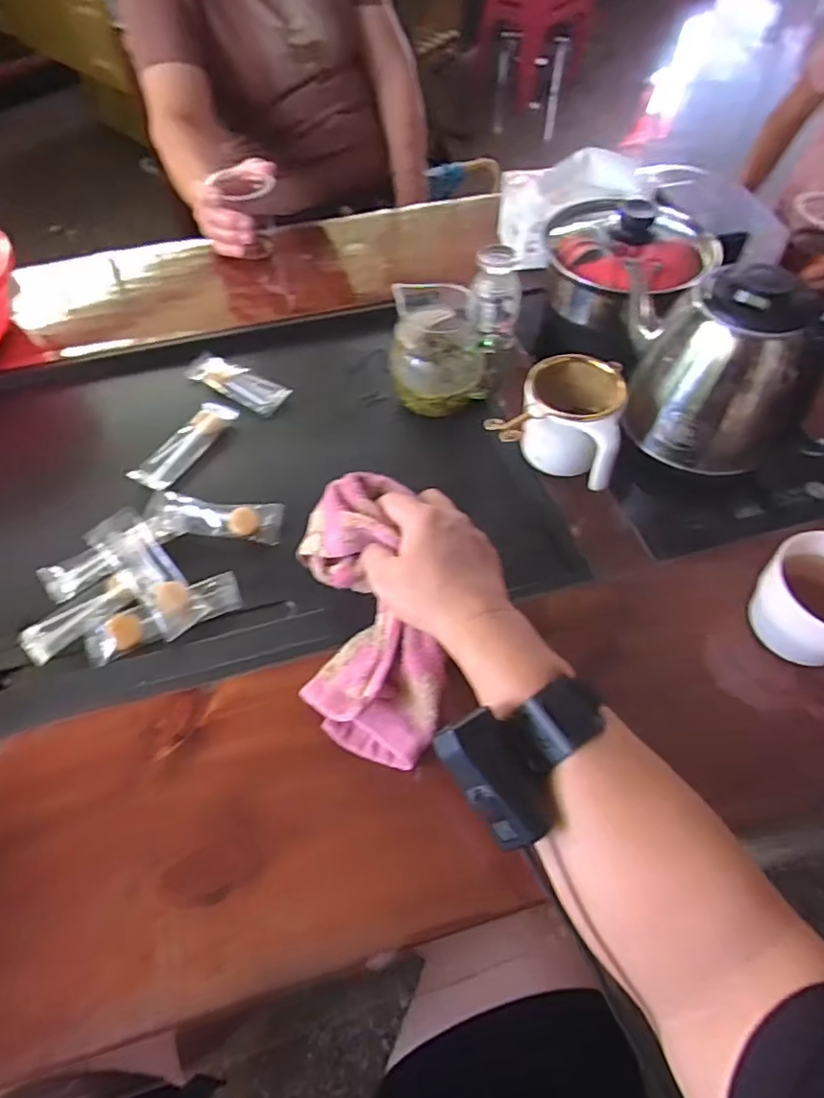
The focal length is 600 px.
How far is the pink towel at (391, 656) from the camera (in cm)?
41.2
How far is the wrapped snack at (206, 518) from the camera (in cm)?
50.4
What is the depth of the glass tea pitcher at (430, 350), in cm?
57.0
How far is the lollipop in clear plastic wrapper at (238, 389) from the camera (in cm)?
60.7
